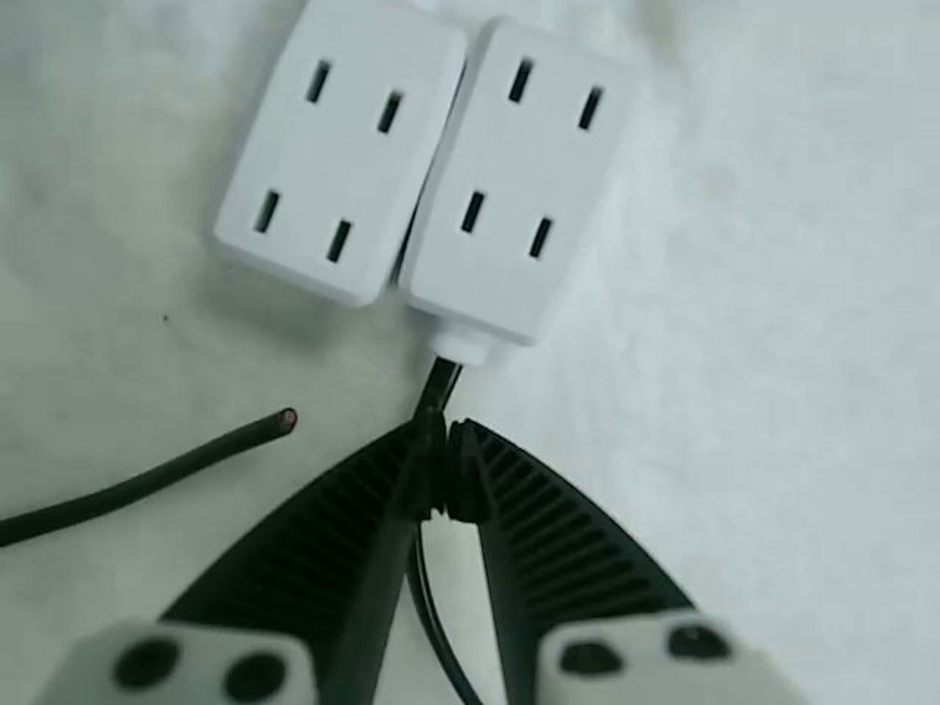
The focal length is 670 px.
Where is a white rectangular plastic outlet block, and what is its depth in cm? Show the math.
Position in the image: (317, 206)
Edges: (259, 111), (425, 173)
Apparent span = sqrt((425 - 259)**2 + (173 - 111)**2) = 177 px
Physical span ~ 2.8 cm
Distance = focal length * physical span / apparent span = 670 * 2.8 / 177 = 10.6 cm
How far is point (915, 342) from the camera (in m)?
0.14
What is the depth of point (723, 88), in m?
0.13
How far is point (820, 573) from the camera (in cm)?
14.4
